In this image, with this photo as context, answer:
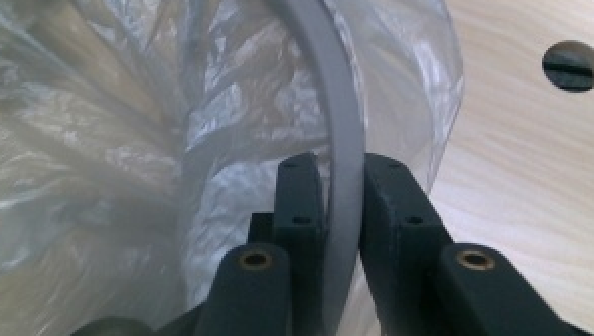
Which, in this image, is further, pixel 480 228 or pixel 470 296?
pixel 480 228

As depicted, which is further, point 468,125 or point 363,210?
point 468,125

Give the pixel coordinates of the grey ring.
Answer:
(327,53)

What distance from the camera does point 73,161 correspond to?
0.203 m

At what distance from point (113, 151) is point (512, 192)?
300 millimetres

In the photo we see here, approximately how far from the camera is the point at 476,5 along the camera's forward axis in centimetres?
40.4

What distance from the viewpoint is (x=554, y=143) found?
35.8cm

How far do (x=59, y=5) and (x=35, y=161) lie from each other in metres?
0.073

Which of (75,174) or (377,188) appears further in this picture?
(75,174)

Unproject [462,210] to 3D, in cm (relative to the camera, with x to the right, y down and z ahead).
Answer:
(13.4, 3.4, 35.4)

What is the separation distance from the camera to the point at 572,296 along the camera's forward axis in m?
0.325

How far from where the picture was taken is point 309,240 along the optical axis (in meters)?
0.079

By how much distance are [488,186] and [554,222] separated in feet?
0.184

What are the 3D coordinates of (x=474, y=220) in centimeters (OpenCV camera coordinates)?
(14.2, 4.2, 35.0)

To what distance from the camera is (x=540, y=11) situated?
1.291 ft

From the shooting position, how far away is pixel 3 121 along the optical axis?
20.2 cm

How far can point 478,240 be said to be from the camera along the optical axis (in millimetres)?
345
